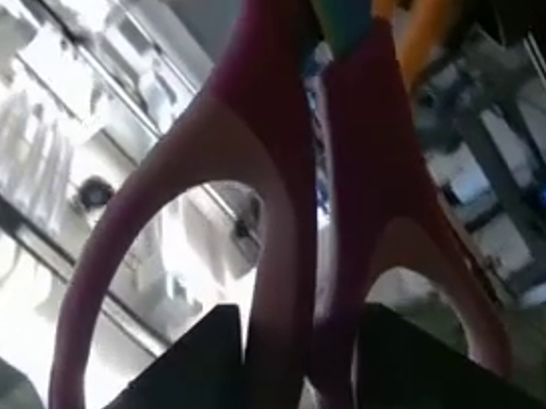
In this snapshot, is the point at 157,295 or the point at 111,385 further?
the point at 157,295

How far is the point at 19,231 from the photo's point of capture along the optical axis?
2729mm

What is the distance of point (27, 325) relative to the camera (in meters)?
2.695

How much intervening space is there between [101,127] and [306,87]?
439.5 cm

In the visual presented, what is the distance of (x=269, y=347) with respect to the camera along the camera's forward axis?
9.5cm

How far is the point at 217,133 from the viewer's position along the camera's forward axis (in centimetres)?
9.5

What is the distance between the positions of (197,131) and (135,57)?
4318 millimetres

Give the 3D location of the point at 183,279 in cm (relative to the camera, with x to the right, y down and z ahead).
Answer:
(-59.9, 50.1, 430.3)

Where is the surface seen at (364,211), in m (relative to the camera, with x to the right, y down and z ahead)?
(0.014, 0.001, 0.103)

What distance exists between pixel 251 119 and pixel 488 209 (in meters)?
3.641

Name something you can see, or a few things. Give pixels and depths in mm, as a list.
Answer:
- purple scissors [292, 249]: 96 mm

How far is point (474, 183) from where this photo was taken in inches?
138.46

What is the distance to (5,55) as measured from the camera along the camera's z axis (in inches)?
147.44

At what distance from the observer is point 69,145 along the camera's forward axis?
13.252 ft

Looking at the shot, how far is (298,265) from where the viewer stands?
9.6cm

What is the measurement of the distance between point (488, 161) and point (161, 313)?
2041 mm

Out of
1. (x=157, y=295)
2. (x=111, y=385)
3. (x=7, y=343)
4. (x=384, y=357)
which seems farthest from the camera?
(x=157, y=295)
